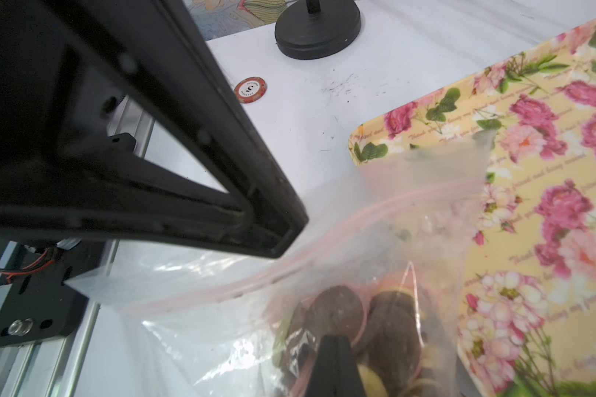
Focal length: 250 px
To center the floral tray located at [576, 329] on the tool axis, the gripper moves 0.134 metres to the right and 0.028 metres down.
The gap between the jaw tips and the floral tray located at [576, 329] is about 0.141 metres.
